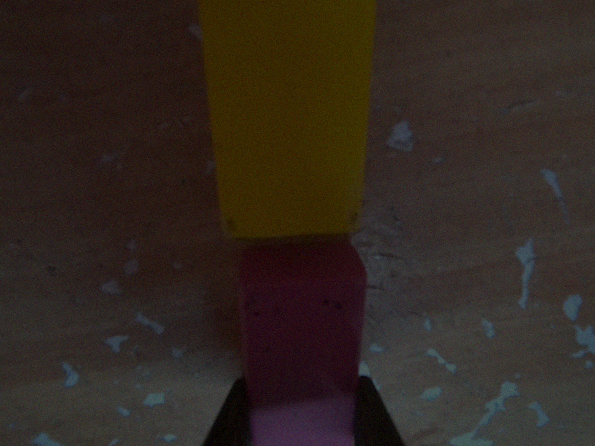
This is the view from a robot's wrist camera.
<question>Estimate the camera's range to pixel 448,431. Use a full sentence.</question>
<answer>From the viewpoint of this photo, pixel 448,431 is 121 mm away.</answer>
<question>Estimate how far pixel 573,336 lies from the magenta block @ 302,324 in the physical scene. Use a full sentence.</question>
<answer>The segment joining the magenta block @ 302,324 and pixel 573,336 has a length of 94 mm.</answer>
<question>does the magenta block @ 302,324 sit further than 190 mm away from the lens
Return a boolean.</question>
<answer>False</answer>
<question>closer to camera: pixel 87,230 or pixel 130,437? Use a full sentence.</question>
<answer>Depth-wise, of pixel 87,230 and pixel 130,437, the nearer is pixel 87,230.</answer>
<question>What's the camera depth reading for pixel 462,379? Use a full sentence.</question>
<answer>In camera coordinates, pixel 462,379 has a depth of 111 mm.</answer>
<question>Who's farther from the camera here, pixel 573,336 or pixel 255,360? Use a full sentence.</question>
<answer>Ranking pixel 573,336 and pixel 255,360 by depth, the farther comes out as pixel 573,336.</answer>
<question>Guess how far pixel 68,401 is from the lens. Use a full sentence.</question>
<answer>The depth of pixel 68,401 is 98 mm.</answer>
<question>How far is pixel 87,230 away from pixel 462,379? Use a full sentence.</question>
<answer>The straight-line distance between pixel 87,230 and pixel 462,379 is 118 mm.</answer>
